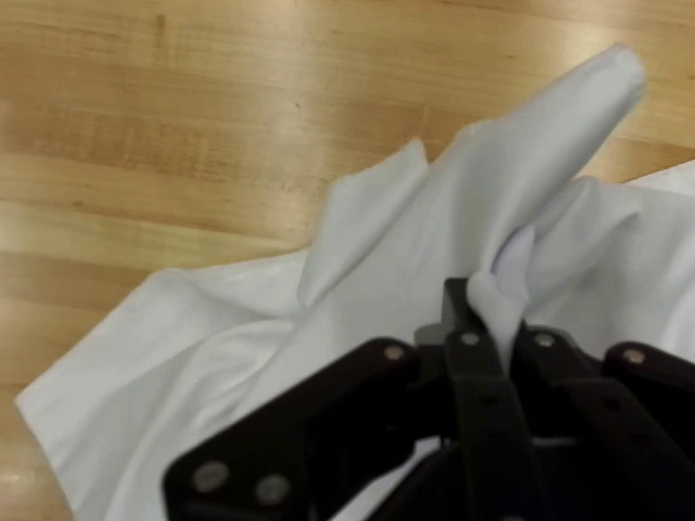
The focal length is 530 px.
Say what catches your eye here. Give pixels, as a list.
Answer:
- cloth (355,289)

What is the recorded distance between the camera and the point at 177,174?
0.941 feet

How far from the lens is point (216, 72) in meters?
0.28

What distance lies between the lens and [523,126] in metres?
0.17

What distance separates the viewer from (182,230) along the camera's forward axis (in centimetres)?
29.0

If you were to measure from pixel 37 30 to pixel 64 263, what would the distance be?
0.393 ft

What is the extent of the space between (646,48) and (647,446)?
9.84 inches

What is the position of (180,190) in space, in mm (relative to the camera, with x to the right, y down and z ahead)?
(-88, -37, 288)

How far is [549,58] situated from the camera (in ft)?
0.87

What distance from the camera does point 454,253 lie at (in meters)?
0.17

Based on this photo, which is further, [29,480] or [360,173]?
[29,480]

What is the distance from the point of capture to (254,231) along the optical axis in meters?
0.29

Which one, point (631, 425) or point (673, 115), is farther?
point (673, 115)

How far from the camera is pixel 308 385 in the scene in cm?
10.7

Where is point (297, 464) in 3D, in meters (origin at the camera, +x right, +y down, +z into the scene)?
(-0.008, 0.033, 0.088)

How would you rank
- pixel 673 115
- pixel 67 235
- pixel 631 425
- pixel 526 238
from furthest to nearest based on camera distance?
1. pixel 67 235
2. pixel 673 115
3. pixel 526 238
4. pixel 631 425

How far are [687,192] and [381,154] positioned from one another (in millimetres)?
161

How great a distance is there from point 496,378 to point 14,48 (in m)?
0.30
